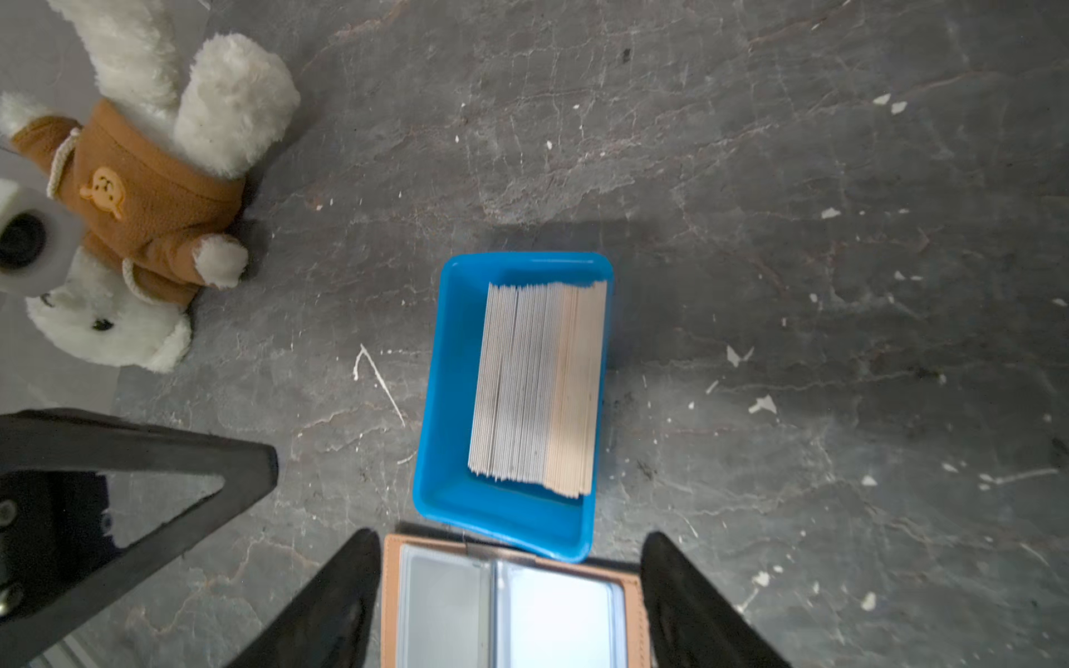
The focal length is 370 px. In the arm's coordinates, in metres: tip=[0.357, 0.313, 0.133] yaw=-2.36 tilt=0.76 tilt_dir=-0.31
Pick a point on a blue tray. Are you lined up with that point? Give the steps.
Blue tray: pixel (518, 513)
Going straight down, the gripper lands at: (574, 492)
Offset right in the picture ≈ -0.036 m
Offset up in the picture ≈ -0.016 m
Picture right, in the arm's axes = (cos(yaw), sin(yaw)) = (cos(-2.36), sin(-2.36)) = (-0.710, -0.704)
Picture up, in the arm's axes = (-sin(yaw), cos(yaw)) = (0.704, -0.710)
Move = offset right × picture right + offset up × picture up = -0.036 × (-0.710, -0.704) + (-0.016) × (0.704, -0.710) = (0.014, 0.037) m
Target = tip + move = (0.357, 0.313) + (0.014, 0.037) = (0.371, 0.350) m
Distance to move = √(0.014² + 0.037²) = 0.040 m
Lined up (within 0.02 m)? 0.040 ≥ 0.02, so no
